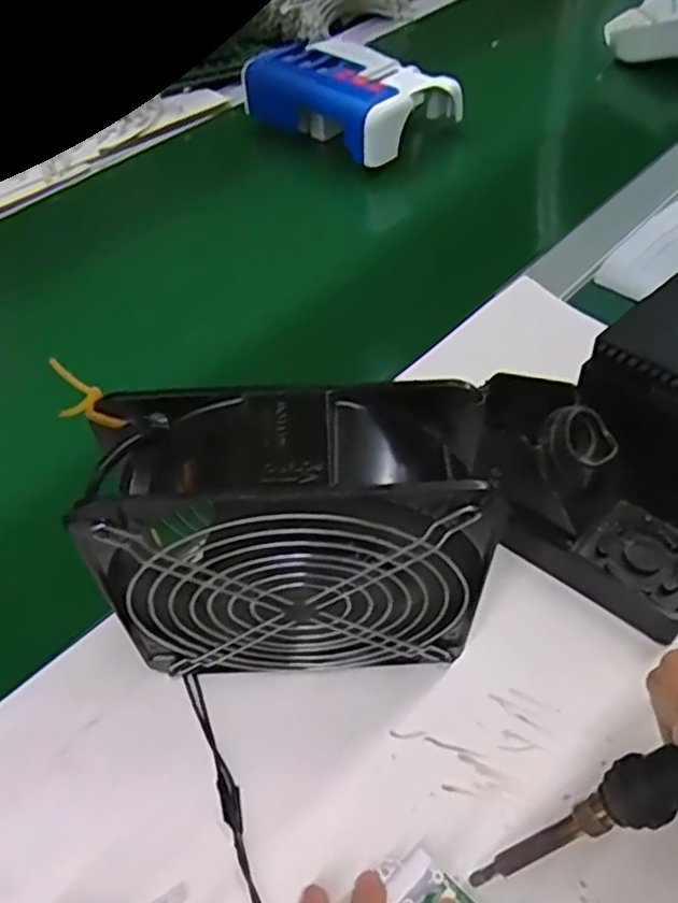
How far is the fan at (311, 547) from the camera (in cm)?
30.0
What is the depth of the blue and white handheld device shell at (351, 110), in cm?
69.2
